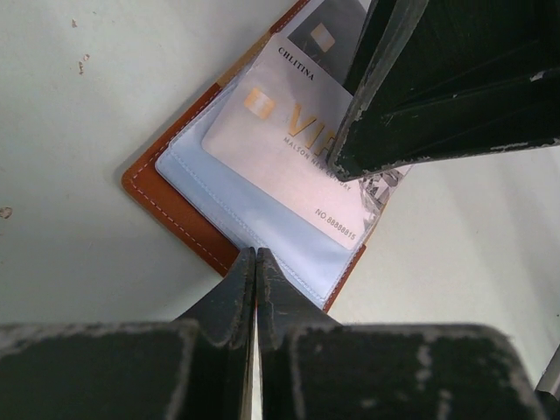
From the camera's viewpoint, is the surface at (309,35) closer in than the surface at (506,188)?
yes
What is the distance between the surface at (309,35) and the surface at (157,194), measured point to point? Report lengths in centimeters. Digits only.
9.8
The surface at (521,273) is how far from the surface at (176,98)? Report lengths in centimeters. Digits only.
25.7
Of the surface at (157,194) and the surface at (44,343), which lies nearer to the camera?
surface at (44,343)
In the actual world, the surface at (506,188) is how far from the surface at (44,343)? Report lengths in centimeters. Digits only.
30.1
